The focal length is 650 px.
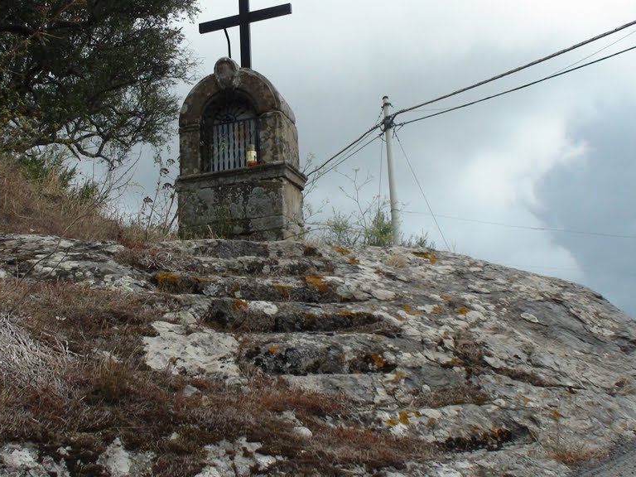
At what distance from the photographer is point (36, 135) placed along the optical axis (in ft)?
29.4

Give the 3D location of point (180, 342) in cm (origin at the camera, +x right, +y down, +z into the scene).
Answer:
(-74, 56, 347)

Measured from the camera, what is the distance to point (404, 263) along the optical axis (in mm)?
5813

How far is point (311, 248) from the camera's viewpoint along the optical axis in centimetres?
580

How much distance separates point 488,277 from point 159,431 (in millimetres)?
3892

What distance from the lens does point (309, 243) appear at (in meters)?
5.87

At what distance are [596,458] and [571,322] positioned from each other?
77.8 inches

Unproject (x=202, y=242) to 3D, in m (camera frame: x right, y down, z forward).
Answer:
(-1.02, 0.03, 5.73)

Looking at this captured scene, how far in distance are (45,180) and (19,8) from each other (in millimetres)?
3437

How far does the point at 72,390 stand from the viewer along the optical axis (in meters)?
2.70

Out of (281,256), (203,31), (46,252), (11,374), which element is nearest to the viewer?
(11,374)

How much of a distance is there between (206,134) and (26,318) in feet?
19.7

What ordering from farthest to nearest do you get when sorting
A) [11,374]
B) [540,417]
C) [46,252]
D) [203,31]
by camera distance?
[203,31] > [46,252] > [540,417] > [11,374]

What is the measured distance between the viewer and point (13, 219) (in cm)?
575

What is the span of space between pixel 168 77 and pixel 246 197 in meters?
4.74

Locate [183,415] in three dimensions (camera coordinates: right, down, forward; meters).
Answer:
(-0.56, 0.74, 2.71)

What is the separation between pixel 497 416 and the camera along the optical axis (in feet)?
11.5

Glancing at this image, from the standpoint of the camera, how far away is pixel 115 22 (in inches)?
405

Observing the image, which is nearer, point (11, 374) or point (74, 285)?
point (11, 374)

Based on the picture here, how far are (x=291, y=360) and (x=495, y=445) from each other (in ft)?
3.76

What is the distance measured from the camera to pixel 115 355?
3.15 meters

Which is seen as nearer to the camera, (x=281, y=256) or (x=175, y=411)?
(x=175, y=411)
